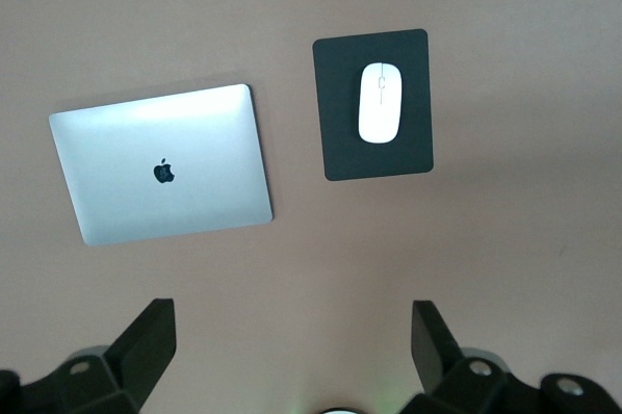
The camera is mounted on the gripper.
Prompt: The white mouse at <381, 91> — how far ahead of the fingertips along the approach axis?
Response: 412mm

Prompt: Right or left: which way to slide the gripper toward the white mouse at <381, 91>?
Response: right

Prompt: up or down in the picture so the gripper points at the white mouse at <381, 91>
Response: up

